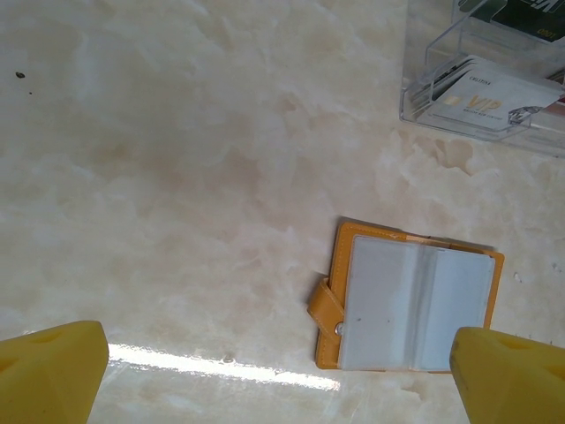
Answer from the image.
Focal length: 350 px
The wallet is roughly one hundred two millimetres across.
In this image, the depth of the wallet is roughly two hundred fifty-six millimetres.
